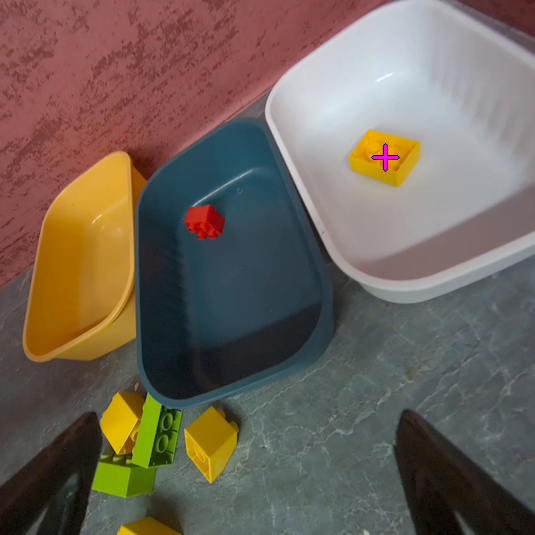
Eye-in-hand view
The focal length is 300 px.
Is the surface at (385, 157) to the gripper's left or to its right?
For alignment with the surface at (385, 157), the direction of travel is right.
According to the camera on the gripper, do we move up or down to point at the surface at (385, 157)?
In my own camera frame, to point at the surface at (385, 157) I have to go up.
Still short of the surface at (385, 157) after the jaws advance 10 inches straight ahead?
no
